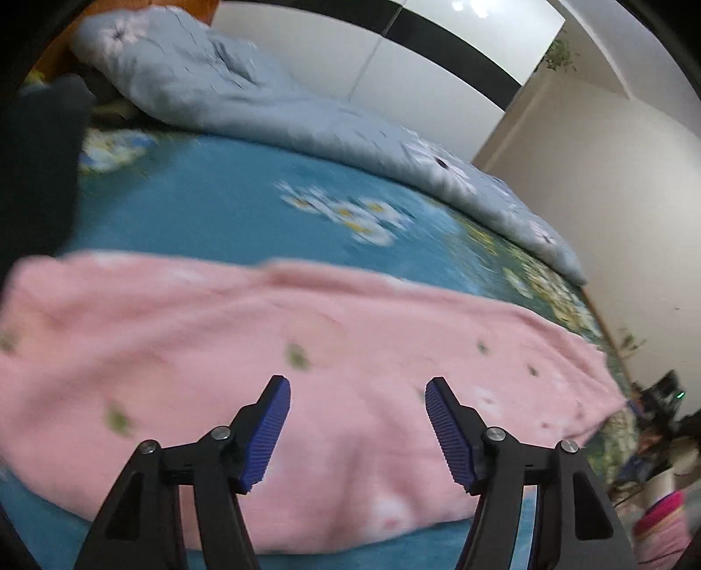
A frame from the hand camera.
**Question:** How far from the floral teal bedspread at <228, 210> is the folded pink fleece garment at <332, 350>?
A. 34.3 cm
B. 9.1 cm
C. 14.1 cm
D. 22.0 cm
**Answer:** D

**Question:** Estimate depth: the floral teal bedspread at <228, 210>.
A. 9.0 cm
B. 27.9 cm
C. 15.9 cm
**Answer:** B

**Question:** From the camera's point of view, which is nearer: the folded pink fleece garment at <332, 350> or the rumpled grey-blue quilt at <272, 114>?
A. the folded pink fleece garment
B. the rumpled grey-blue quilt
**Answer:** A

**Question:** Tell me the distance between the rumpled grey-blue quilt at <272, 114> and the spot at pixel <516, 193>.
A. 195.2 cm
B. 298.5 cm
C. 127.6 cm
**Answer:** B

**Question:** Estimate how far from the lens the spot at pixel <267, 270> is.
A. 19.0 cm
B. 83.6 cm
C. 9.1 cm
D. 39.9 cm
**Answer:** A

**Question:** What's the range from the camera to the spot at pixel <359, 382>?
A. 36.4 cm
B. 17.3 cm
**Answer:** B

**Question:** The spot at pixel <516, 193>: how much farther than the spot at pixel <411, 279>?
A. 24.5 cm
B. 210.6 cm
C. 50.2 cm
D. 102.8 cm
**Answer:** B

